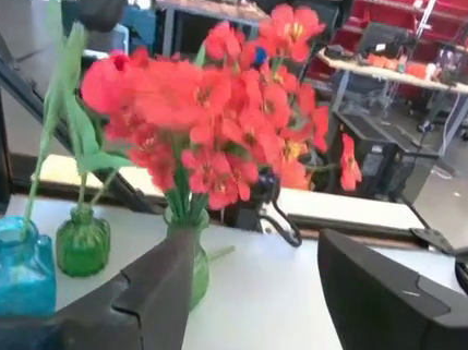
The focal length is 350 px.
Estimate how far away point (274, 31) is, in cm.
21.1
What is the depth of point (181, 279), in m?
0.086
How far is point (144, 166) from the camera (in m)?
0.259
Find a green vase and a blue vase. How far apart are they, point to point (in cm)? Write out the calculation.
Green vase: pixel (84, 230), depth ≈ 43.0 cm
Blue vase: pixel (13, 279), depth ≈ 31.1 cm
Offset in the image plane ≈ 3.2 cm
Depth offset = 43.0 − 31.1 = 11.9 cm
Total distance = √(offset in the image plane² + depth offset²) = √(3.2² + 11.9²) = 12.3 cm
